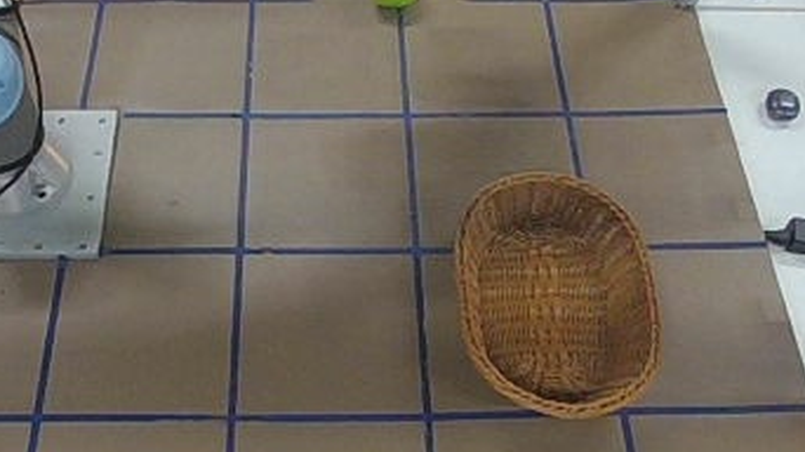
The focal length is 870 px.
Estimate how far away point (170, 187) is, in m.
1.23
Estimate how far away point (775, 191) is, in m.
1.32
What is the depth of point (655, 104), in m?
1.30
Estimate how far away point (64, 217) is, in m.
1.20
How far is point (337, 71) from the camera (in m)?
1.35
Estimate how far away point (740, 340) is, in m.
1.11
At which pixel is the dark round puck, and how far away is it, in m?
(780, 104), 1.387 m
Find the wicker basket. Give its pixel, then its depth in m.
(561, 316), 1.111 m
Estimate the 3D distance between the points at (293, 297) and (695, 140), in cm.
63.9
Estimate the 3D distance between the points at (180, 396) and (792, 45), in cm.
118.1
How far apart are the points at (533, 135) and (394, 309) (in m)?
0.36
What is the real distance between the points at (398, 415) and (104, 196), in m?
0.52
